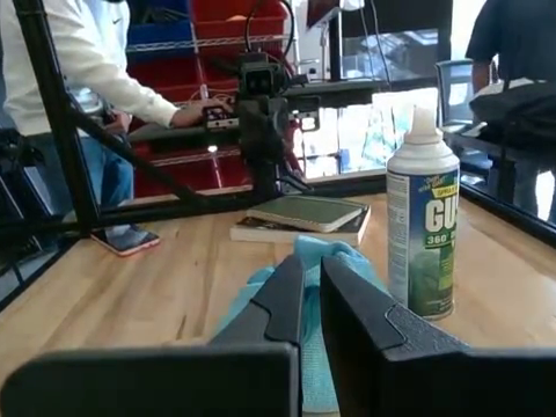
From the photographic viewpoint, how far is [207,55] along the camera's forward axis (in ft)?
7.86

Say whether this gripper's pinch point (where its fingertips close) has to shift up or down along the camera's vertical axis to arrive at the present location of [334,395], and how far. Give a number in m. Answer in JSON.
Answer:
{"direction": "down", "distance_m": 0.126}

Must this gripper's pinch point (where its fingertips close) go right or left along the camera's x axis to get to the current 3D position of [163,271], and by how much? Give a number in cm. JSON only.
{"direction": "left", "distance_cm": 17.5}

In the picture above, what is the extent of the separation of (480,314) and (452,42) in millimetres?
3498

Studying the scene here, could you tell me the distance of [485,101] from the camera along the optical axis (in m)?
1.34

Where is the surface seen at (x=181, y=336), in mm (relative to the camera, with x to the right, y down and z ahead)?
(-101, 134, 393)

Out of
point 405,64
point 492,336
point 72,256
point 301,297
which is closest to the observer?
point 301,297

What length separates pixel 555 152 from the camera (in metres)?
1.02

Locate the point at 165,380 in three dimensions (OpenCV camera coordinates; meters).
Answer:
(-0.011, 0.016, 0.035)

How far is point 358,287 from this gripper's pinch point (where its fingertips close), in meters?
0.03

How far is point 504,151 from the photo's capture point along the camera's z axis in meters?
1.17

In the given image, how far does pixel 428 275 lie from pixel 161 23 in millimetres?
2444

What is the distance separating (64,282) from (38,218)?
340 millimetres

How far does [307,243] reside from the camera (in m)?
0.38

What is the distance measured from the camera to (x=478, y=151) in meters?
1.33

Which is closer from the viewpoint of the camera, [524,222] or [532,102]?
[524,222]

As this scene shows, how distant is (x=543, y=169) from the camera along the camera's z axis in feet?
3.36

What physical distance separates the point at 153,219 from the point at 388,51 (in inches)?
124.26

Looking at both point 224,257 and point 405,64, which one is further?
point 405,64

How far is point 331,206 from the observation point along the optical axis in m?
0.65

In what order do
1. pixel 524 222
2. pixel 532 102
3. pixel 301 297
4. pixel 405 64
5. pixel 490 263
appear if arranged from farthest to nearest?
pixel 405 64
pixel 532 102
pixel 524 222
pixel 490 263
pixel 301 297

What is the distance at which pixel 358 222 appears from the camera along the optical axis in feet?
1.94

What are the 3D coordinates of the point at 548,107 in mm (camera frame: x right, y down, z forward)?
(791, -296, 1073)

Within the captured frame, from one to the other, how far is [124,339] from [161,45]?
232.8 centimetres

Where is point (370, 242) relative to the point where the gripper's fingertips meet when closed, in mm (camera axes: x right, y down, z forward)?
(125, 32, 447)

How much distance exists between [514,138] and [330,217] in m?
0.89

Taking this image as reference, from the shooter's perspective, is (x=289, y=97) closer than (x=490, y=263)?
No
